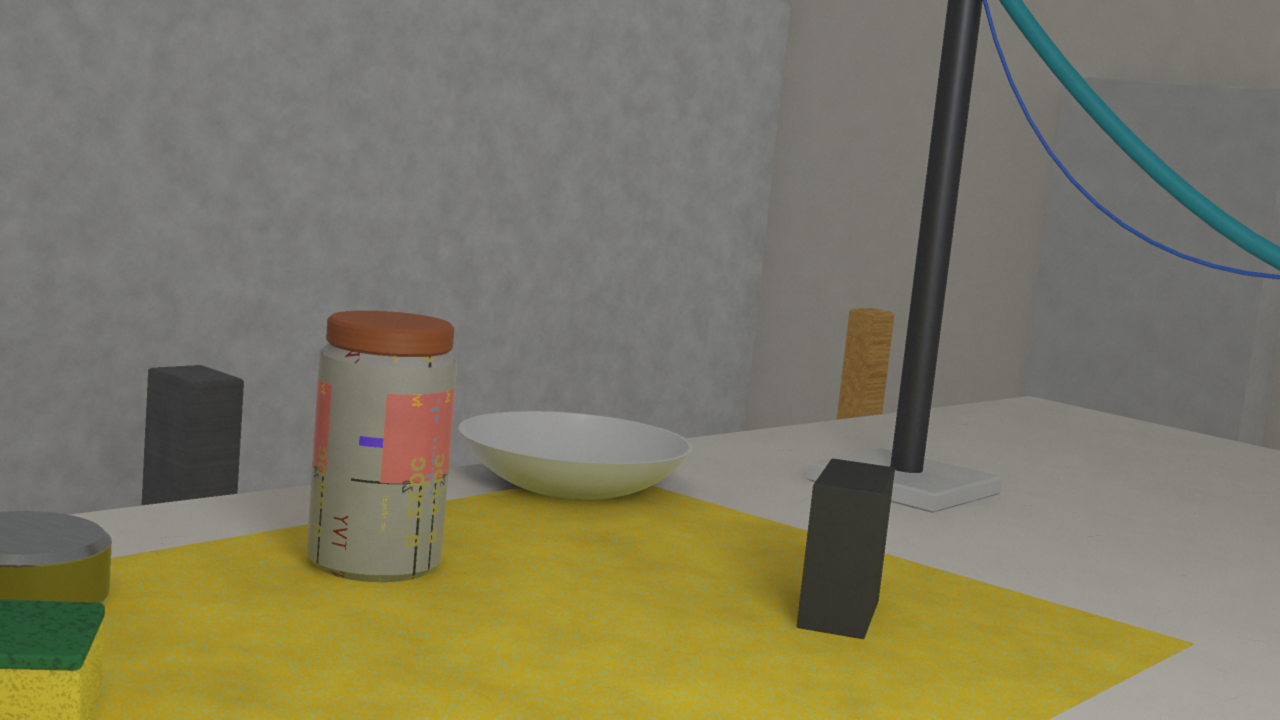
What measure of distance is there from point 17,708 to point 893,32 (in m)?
3.729

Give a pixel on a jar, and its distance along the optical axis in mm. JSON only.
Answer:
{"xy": [381, 445], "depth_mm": 861}

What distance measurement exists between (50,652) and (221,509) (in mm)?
377

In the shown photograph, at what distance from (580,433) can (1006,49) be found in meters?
2.923

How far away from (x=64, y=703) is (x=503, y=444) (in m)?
0.570

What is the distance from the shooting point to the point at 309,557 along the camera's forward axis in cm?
89.0

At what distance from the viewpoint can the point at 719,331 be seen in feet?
14.440

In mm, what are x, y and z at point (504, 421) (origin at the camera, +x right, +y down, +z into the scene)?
(-101, 46, 1188)

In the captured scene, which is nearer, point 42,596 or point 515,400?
point 42,596

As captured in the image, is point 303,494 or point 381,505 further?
point 303,494

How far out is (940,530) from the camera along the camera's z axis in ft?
3.680

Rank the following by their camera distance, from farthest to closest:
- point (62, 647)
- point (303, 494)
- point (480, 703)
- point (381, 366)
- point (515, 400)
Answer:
point (515, 400) → point (303, 494) → point (381, 366) → point (480, 703) → point (62, 647)

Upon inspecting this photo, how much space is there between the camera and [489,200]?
378.6 centimetres

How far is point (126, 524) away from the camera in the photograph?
3.103 feet

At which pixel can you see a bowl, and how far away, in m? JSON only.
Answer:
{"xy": [574, 446], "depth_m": 1.201}

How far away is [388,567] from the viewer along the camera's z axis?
873mm

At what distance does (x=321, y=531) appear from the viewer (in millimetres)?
878

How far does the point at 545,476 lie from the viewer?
1066 mm

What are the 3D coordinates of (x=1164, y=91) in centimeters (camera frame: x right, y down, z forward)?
(111.5, -57.1, 340.6)
